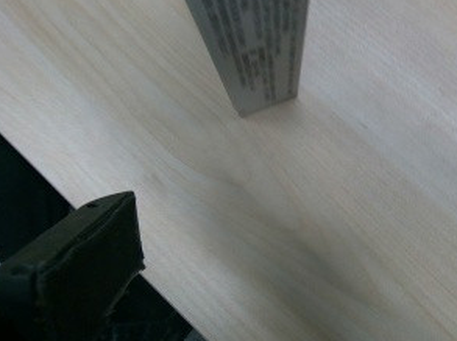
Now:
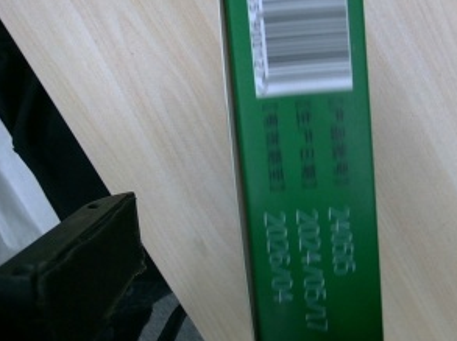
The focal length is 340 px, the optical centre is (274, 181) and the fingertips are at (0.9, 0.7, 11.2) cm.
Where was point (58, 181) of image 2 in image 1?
out of view
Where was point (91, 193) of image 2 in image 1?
[28, 203]
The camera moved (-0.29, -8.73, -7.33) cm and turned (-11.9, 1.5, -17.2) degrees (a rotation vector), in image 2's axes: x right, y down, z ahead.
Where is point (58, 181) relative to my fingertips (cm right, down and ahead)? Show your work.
In image 1: out of view, so can't triangulate
Depth: about 26.2 cm
Right of the camera: about -16.8 cm
Down from the camera: about 0.0 cm
Offset = (right, down, depth) - fingertips = (-16.8, 0.0, 26.2) - (0.9, 0.7, 11.2) = (-17.7, -0.7, 15.0) cm
Between the fingers? no
